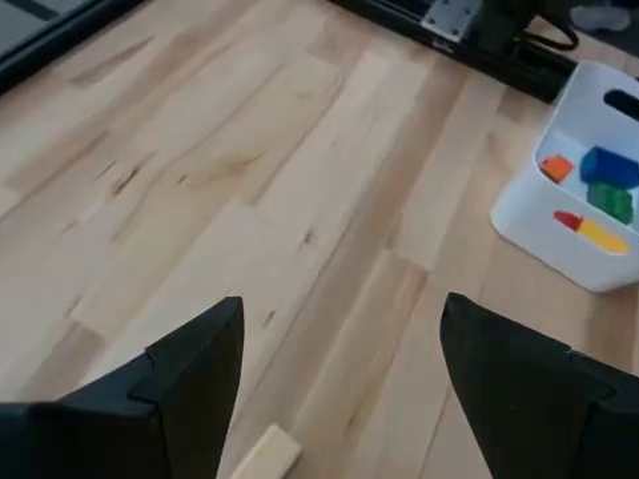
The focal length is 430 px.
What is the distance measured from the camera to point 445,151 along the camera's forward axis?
44.9cm

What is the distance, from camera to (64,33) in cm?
40.9

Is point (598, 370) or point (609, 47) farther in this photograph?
point (609, 47)

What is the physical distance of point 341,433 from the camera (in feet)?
0.94

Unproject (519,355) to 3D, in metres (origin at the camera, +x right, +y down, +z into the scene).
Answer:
(0.034, 0.020, 0.074)

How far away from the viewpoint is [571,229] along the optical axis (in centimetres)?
35.3

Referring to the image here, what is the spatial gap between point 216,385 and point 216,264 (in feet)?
0.85

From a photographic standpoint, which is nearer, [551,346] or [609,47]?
[551,346]

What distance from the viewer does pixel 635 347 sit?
369 millimetres

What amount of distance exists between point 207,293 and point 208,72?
0.25 m

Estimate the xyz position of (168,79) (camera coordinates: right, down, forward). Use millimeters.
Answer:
(-151, -160, 425)

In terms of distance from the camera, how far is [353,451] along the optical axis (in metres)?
0.28

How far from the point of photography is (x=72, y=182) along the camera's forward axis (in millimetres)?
342

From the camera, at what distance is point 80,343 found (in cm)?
28.1

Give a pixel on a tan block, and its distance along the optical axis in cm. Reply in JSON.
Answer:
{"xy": [268, 457], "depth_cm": 27.0}

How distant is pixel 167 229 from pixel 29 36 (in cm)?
24.4

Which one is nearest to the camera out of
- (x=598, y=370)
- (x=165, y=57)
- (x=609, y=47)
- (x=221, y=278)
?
(x=598, y=370)

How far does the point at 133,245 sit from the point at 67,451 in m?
0.31
